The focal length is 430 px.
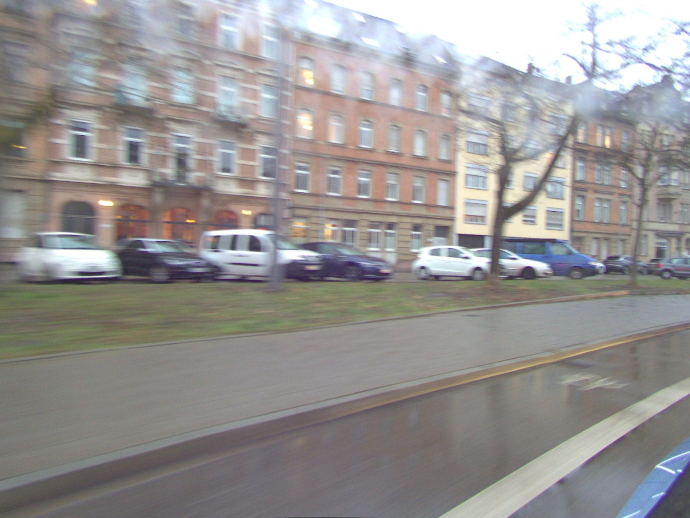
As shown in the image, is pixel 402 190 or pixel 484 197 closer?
pixel 402 190

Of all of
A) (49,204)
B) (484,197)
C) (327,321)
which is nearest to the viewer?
(327,321)

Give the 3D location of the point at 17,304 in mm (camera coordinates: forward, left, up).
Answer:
(7646, 6032, -802)

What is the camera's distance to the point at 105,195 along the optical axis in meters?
22.6

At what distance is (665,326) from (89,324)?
1168 cm

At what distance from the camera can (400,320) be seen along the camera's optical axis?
869 centimetres

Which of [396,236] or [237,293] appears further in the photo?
[396,236]

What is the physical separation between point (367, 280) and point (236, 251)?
454cm

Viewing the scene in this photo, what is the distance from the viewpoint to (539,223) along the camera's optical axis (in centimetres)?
3811

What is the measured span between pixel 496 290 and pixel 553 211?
1173 inches

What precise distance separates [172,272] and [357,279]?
5.95 meters

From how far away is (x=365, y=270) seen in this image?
14.4 m

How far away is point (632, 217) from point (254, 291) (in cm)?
4584

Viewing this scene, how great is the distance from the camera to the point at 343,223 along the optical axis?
3474 centimetres

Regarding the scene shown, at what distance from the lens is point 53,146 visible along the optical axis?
21.4 metres

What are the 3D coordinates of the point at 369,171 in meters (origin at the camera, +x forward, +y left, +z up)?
(30.27, -1.71, 5.93)

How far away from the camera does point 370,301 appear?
34.0ft

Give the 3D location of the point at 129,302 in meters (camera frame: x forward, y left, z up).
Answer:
(8.40, 4.32, -0.84)

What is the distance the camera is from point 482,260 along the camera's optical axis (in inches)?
690

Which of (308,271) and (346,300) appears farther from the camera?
(308,271)

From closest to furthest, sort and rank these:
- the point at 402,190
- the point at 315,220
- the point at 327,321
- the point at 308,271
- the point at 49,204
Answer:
the point at 327,321 < the point at 308,271 < the point at 49,204 < the point at 315,220 < the point at 402,190

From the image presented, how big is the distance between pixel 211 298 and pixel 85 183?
17362 mm

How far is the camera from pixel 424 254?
62.8ft
